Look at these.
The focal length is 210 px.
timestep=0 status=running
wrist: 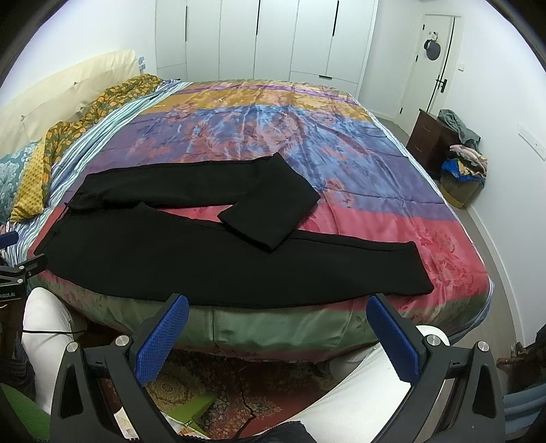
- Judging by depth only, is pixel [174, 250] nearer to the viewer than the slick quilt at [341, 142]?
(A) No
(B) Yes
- B
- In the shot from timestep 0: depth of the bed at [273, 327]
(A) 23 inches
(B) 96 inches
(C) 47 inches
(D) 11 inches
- D
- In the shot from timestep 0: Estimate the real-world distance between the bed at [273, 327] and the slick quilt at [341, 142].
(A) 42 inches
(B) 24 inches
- B
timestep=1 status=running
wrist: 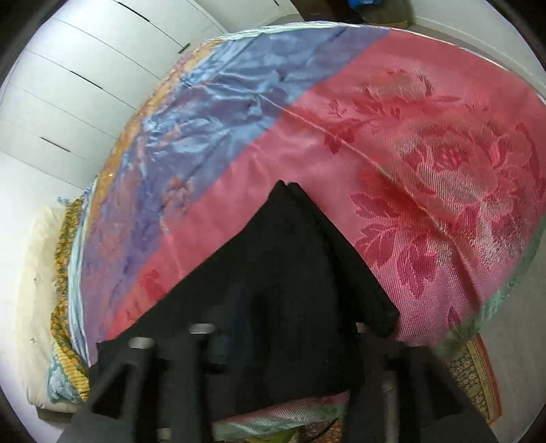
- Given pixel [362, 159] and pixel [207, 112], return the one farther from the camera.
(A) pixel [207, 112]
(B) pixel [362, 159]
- A
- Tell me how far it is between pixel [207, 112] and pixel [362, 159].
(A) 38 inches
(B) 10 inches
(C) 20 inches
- B
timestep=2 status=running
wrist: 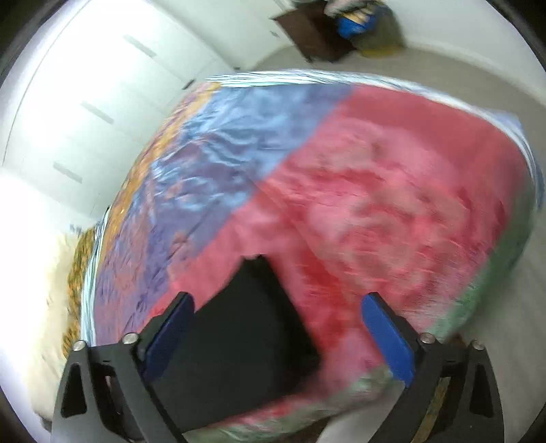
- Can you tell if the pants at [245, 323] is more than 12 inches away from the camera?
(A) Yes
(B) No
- B
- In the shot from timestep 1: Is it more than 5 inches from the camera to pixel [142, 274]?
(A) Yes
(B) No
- A
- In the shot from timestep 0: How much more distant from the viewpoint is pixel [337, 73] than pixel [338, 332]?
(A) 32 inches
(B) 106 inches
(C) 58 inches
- C
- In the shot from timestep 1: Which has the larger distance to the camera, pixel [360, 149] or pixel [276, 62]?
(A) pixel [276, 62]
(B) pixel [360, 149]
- A
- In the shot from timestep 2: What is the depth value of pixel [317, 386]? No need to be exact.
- 5 inches
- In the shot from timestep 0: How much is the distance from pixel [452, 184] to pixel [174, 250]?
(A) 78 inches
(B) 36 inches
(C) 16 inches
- A
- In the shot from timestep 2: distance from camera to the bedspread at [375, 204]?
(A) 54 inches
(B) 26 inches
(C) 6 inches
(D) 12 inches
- C
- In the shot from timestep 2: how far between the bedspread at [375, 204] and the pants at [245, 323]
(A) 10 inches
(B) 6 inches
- B
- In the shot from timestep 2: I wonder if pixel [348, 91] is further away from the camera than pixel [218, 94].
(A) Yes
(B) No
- B
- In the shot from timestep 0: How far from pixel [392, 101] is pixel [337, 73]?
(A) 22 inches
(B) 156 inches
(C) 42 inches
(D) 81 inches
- C
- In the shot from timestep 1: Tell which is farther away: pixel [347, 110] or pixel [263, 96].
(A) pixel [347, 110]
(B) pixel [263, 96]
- B
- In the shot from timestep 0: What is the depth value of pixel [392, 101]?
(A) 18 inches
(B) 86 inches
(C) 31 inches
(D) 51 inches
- B
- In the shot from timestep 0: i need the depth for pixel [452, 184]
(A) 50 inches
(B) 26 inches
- A
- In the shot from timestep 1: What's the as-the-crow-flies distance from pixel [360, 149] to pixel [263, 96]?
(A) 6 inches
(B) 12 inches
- A
